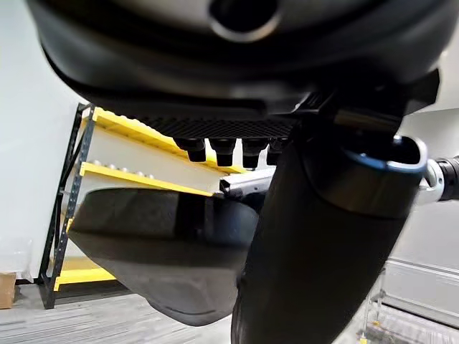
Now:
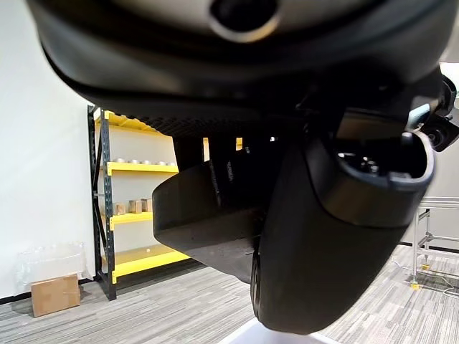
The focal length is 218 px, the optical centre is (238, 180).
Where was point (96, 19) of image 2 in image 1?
on the gripper
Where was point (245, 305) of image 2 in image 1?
[193, 338]
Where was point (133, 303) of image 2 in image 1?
[71, 317]
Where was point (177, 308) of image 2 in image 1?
[118, 330]
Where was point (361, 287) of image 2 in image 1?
on the gripper
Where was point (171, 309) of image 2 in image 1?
[111, 330]
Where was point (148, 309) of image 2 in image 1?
[85, 327]
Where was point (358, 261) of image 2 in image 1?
on the gripper
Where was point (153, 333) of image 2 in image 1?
out of view
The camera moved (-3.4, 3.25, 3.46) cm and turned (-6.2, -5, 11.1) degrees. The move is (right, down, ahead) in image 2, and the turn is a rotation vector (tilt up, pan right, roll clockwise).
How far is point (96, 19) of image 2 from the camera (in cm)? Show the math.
Match in image 1: it moves with the camera, so can't triangulate
Depth by eye ≈ 4.6 cm
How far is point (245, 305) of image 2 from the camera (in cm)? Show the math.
Match in image 1: (193, 338)
Lens distortion: small
With the camera's turn undone = (193, 338) rotated by (6.2, 5, -11.1) degrees = (241, 307)
Shift in x = 241 − 245 = -4 px, too small to triangulate
Depth by eye ≈ 167.3 cm
